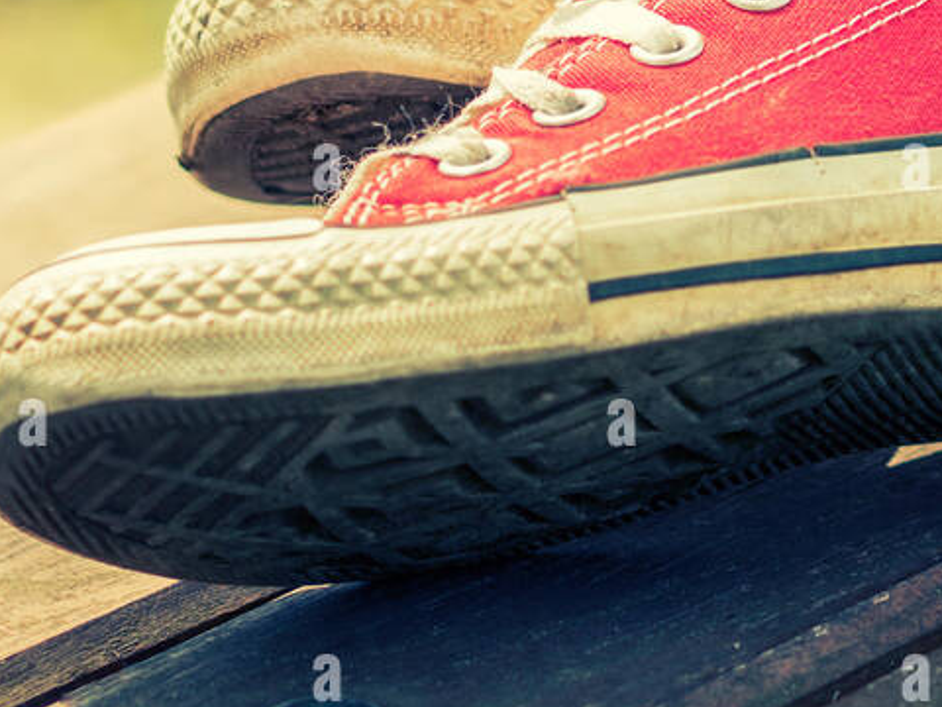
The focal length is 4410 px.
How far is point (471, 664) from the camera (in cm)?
70.5
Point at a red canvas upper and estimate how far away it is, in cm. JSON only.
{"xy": [905, 24], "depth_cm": 73.3}
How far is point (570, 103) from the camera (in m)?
0.721
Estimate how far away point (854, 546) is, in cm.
73.0
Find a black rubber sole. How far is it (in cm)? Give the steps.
Position in the image: (314, 130)
Edge pixels: (189, 171), (479, 87)
Size in pixels = √((479 − 189)² + (171 − 87)²) = 302 px
Physical size ≈ 5.6 cm
Depth = focal length × physical size / size in pixels = 4410 × 5.6 / 302 = 81.8 cm
